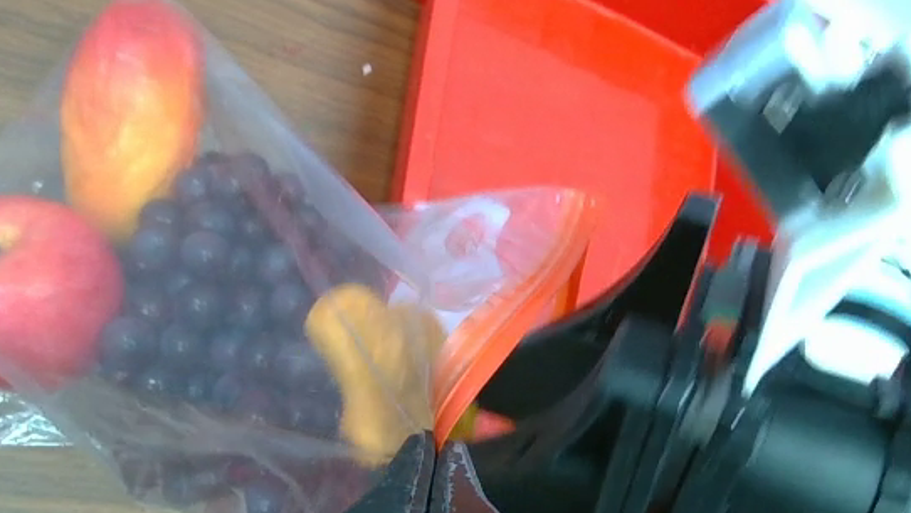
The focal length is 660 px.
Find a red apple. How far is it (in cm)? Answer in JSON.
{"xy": [22, 278], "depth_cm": 25.1}
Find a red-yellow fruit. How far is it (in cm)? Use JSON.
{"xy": [135, 76], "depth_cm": 28.3}
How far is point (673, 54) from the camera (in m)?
0.494
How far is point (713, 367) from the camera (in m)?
0.141
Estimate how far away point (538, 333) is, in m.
0.232
